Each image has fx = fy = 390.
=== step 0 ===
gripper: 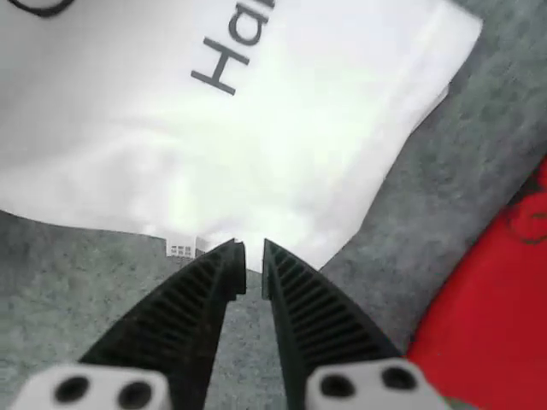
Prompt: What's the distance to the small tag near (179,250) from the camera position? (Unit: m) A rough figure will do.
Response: 0.20 metres.

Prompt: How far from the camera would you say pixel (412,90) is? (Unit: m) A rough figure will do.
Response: 0.16 metres.

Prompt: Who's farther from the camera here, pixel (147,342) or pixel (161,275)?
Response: Pixel (161,275).

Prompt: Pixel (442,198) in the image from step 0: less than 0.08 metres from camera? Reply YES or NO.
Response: NO.

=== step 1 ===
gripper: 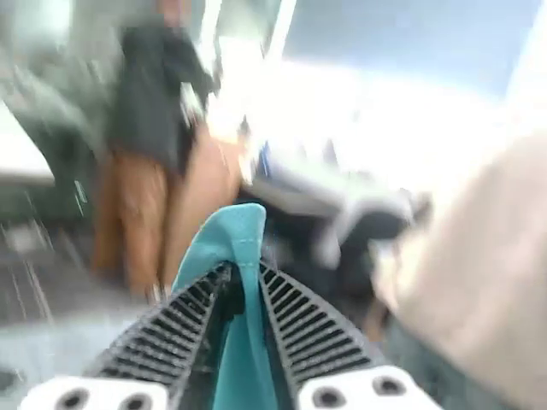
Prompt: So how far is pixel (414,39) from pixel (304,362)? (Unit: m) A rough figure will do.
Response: 2.50 metres.

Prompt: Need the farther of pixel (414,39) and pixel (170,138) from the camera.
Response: Pixel (414,39).

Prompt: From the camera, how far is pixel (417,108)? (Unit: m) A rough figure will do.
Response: 2.25 metres.

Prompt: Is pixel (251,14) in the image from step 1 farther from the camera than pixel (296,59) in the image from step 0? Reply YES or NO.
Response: YES.

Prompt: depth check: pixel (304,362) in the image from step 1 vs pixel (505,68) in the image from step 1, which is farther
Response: Pixel (505,68) in the image from step 1.

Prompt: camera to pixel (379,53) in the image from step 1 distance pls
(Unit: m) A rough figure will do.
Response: 2.37 metres.

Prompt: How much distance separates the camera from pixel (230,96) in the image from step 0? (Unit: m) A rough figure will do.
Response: 0.17 metres.

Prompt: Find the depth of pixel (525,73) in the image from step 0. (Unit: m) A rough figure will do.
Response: 0.17 metres.

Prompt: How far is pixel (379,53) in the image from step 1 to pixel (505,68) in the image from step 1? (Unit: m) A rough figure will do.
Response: 0.70 metres.

